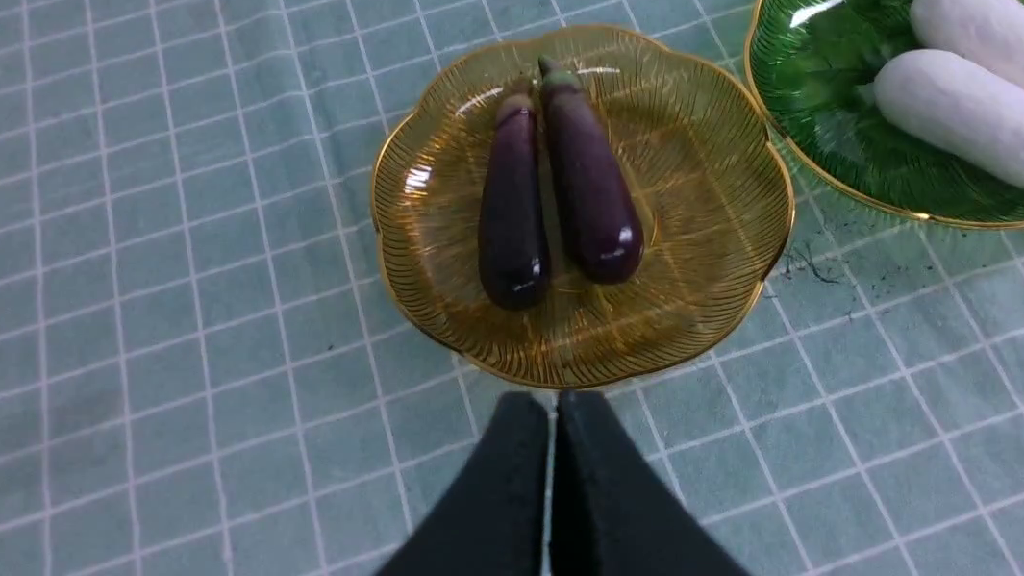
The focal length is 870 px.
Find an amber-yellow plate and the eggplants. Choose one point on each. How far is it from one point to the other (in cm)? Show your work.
Amber-yellow plate: pixel (701, 268), depth ≈ 52.0 cm
Eggplants: pixel (589, 182), depth ≈ 50.4 cm
Gap in the image plane ≈ 8.5 cm
Depth gap = 52.0 - 50.4 = 1.6 cm
Total distance = √(gap in the image plane² + depth gap²) = √(8.5² + 1.6²) = 8.6 cm
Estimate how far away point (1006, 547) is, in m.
0.433
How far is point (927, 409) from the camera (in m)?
0.470
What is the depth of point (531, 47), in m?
0.574
